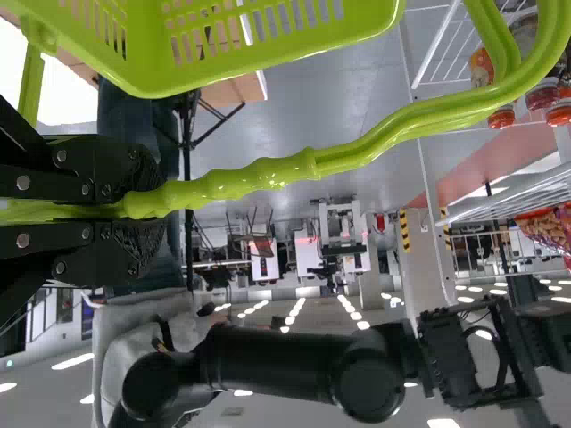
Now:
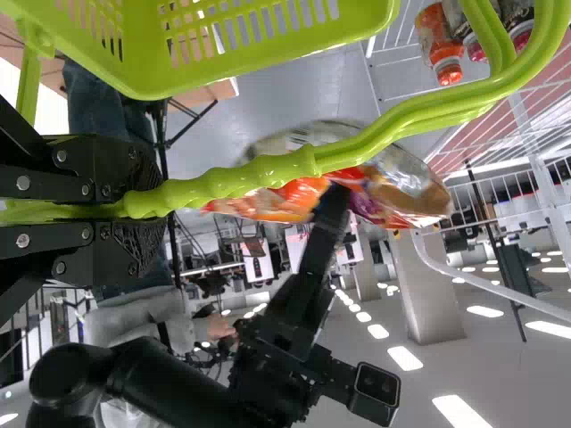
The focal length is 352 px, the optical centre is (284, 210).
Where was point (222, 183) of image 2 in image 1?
moved
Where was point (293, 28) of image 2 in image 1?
moved
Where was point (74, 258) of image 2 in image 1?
on the gripper
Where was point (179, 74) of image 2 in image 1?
moved
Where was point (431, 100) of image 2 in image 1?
moved
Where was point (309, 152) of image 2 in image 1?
moved
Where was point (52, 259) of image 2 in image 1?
on the gripper
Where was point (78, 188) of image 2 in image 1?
on the gripper
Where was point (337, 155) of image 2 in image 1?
moved
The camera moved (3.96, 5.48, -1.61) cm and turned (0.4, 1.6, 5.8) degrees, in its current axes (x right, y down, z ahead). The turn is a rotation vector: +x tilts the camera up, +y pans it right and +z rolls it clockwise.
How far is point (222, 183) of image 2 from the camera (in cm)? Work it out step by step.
Same point in image 1: it moved, so can't triangulate
Estimated depth ≈ 15.3 cm
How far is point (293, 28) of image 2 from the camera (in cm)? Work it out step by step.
Same point in image 1: it moved, so can't triangulate
Estimated depth ≈ 33.1 cm
